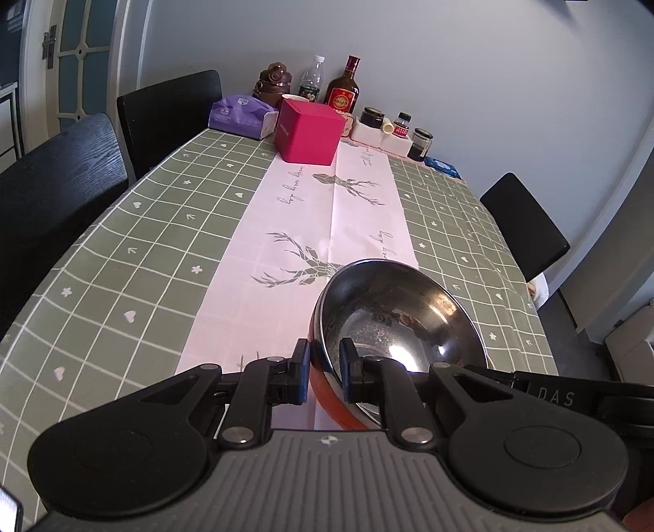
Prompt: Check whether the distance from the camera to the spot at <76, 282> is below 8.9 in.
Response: No

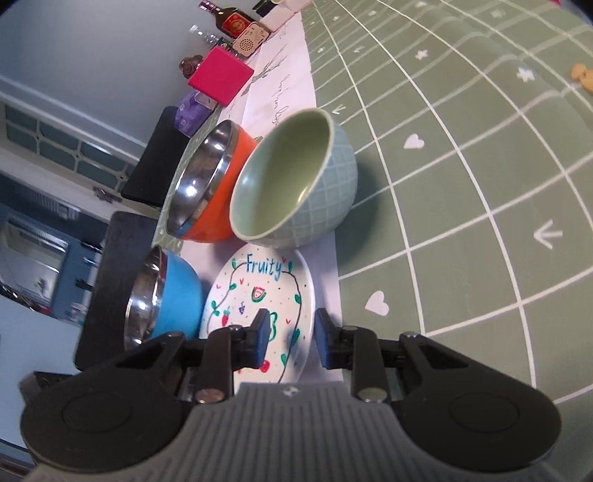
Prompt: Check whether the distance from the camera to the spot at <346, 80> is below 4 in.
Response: No

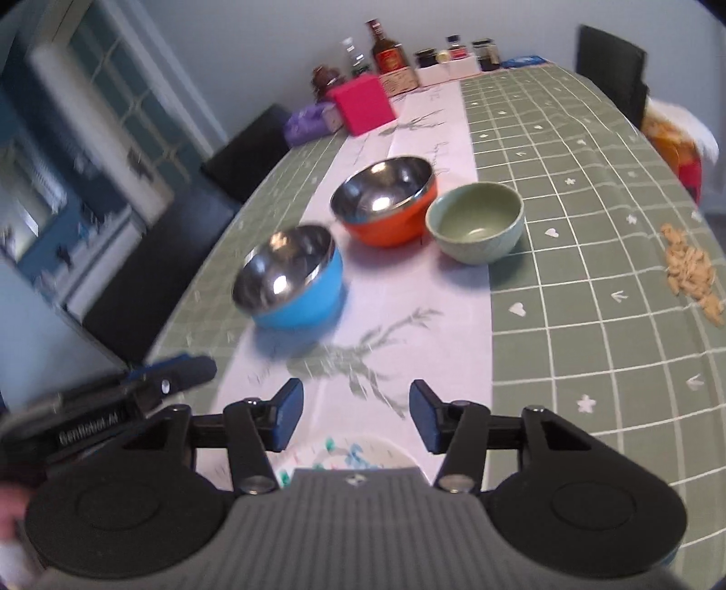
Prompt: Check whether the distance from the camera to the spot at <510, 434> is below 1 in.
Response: No

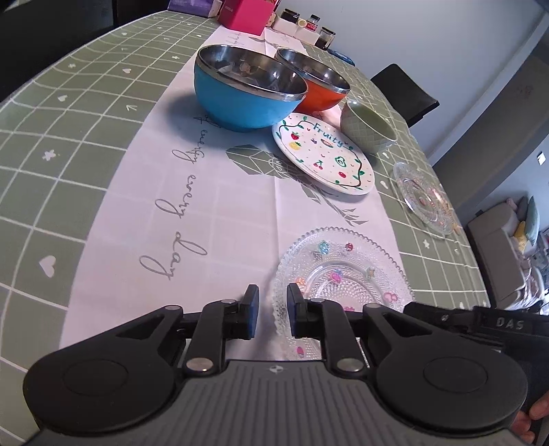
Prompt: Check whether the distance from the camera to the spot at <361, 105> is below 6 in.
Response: No

